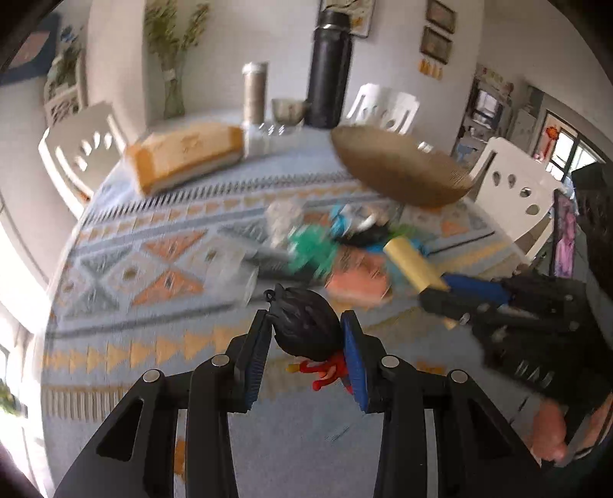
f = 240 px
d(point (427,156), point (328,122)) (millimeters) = 320
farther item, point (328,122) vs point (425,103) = point (425,103)
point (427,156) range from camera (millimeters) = 405
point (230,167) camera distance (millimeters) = 374
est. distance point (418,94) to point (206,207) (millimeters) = 1394
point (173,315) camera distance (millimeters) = 177
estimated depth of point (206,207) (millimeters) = 287
